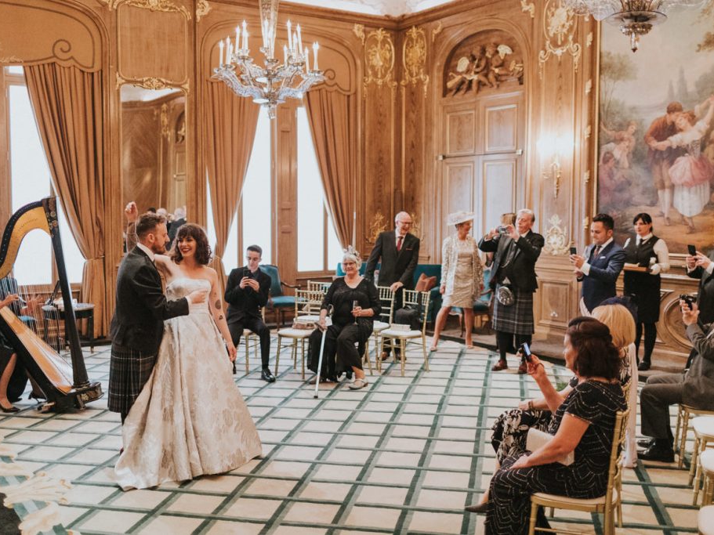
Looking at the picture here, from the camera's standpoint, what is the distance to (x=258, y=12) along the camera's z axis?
9.68 meters

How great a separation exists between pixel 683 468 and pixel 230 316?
13.5 ft

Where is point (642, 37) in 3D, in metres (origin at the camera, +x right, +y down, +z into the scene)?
(2.91, -2.34, 7.79)

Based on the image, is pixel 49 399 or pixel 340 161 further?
pixel 340 161

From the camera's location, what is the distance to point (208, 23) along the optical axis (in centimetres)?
929

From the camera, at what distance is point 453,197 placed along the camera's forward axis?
10111 millimetres

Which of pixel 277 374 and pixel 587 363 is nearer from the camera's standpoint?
pixel 587 363

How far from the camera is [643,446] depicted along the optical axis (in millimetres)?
4870

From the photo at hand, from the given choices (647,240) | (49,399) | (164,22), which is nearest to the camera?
(49,399)

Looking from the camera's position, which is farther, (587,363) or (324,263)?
(324,263)

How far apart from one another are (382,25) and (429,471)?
7.48 metres

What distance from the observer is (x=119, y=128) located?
28.8ft

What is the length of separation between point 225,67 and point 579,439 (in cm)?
462

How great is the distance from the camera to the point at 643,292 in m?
7.00

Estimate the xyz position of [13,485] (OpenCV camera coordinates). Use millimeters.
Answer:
(-1919, 1218, 4263)

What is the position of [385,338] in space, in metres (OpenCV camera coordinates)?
(0.30, 0.76, 8.08)

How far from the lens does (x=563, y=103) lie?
8.57 meters

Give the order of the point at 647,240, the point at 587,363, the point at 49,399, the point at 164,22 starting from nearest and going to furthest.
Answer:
the point at 587,363
the point at 49,399
the point at 647,240
the point at 164,22

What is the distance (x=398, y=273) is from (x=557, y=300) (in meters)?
2.02

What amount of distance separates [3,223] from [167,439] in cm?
495

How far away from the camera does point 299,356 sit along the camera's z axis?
26.2 ft

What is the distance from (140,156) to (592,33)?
531 centimetres

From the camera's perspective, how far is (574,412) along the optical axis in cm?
294
